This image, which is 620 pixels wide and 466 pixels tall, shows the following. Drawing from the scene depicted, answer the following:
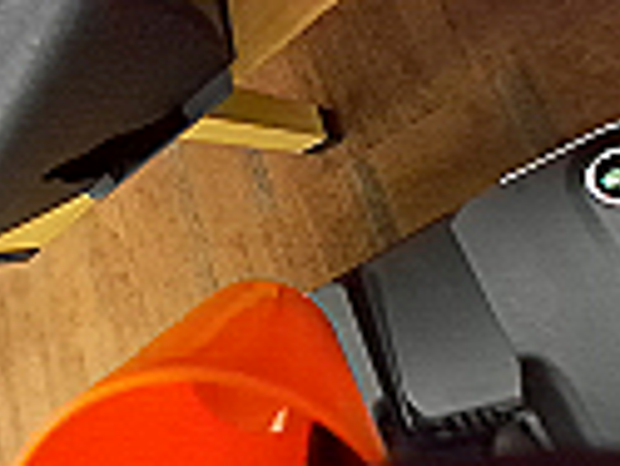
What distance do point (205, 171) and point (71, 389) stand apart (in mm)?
1369

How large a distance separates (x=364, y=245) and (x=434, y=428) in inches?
17.39

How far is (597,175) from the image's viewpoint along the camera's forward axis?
0.477 metres

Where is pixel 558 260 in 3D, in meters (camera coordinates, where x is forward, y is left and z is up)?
(0.507, -0.269, -0.030)

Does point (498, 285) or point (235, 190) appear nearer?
point (498, 285)

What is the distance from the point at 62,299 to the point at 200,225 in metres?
1.128

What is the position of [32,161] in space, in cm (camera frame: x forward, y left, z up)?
(18.3, 11.8, 3.1)

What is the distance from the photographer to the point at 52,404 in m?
2.113

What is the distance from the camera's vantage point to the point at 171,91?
0.600ft

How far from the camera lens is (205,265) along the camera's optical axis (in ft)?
4.441

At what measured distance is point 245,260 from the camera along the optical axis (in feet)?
4.061

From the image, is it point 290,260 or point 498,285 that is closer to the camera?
point 498,285

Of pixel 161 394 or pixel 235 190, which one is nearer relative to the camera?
pixel 161 394

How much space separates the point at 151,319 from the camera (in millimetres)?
1561

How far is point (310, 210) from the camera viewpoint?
1.086 meters

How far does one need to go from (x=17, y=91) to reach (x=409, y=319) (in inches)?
23.63

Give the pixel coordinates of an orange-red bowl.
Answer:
[220, 384]

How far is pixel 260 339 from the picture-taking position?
0.114 meters
